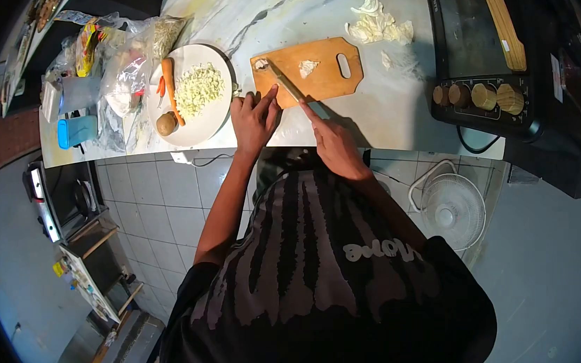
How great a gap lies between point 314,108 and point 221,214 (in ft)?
0.982

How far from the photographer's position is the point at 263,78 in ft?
1.403

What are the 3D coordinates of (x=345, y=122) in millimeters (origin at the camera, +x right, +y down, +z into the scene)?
(120, -131, 455)

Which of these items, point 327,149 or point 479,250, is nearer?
point 327,149

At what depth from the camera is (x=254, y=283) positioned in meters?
0.211

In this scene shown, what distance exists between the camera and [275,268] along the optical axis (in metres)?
0.229

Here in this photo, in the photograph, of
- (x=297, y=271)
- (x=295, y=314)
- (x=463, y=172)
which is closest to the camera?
(x=295, y=314)

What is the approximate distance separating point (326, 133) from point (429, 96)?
28.9cm

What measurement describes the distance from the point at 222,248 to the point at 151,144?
38.4 centimetres

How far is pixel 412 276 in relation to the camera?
0.189m

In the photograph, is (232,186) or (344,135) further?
(232,186)

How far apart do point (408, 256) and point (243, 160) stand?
359mm

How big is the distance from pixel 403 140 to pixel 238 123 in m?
0.381

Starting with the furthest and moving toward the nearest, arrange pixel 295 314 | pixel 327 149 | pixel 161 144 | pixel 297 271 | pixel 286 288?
pixel 161 144 → pixel 327 149 → pixel 297 271 → pixel 286 288 → pixel 295 314

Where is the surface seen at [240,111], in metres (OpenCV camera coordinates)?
(-0.103, -0.144, 0.418)

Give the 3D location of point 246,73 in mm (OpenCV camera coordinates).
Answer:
(-102, -245, 440)

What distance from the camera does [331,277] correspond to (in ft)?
0.658

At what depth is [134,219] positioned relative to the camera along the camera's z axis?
1.827 metres

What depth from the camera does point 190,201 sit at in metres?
1.633

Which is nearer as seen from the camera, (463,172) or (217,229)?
(217,229)

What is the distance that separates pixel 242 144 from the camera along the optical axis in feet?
1.491

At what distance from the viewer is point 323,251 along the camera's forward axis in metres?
0.240

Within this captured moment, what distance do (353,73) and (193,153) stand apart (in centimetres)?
58.5
